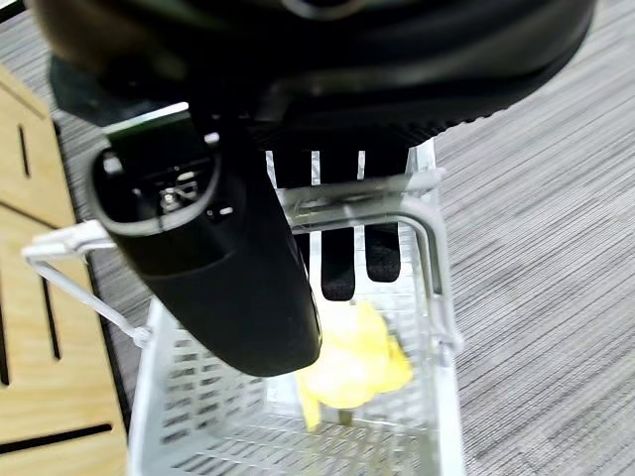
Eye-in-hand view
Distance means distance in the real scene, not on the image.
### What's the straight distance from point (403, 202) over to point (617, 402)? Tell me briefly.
Close to 28.5in.

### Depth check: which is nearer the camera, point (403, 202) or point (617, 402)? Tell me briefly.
Looks like point (403, 202).

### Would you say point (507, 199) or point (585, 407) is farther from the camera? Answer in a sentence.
Point (507, 199) is farther.

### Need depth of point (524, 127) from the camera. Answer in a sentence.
I'd estimate 31.4in.

